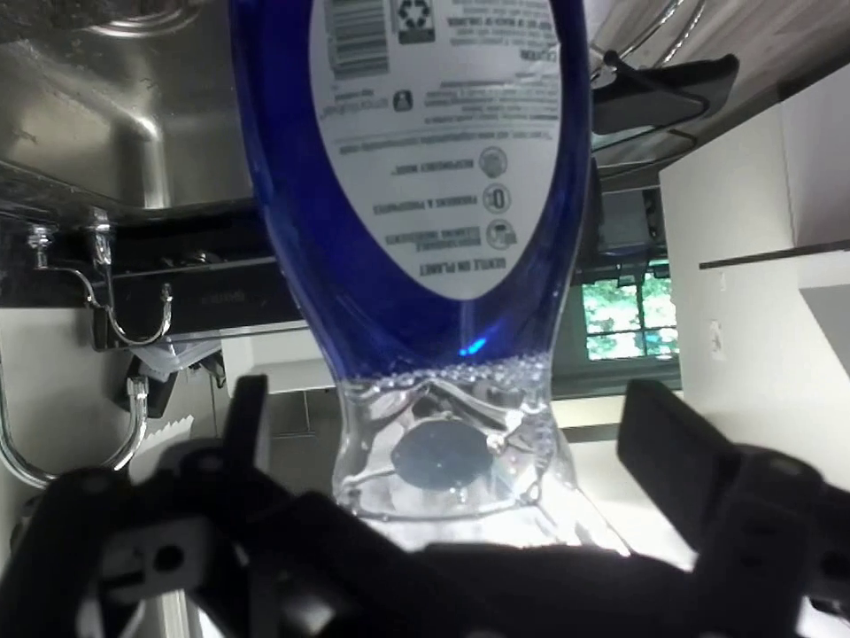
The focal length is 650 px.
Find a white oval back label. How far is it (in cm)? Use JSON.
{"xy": [441, 176], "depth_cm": 17.7}
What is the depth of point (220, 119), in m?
0.847
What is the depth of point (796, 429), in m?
3.895
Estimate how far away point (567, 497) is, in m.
0.192
